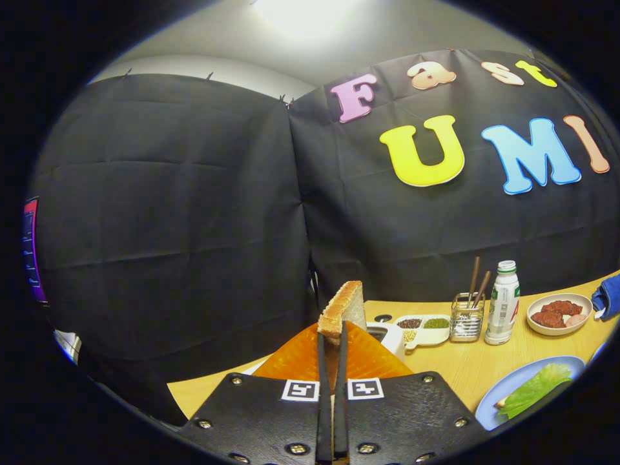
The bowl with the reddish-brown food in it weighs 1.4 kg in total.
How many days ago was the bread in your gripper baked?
I can't tell from the photo when the bread was baked.
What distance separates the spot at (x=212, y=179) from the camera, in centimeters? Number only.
75.6
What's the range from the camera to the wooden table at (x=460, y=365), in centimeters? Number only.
23.6
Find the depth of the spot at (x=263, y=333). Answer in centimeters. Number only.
76.7
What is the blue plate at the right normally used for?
Holding or serving food.
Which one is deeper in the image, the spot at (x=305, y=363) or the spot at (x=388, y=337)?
spot at (x=388, y=337)
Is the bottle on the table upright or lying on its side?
The bottle is standing upright.
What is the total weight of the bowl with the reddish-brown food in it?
The bowl with the reddish-brown food weighs 1.4 kg in total.
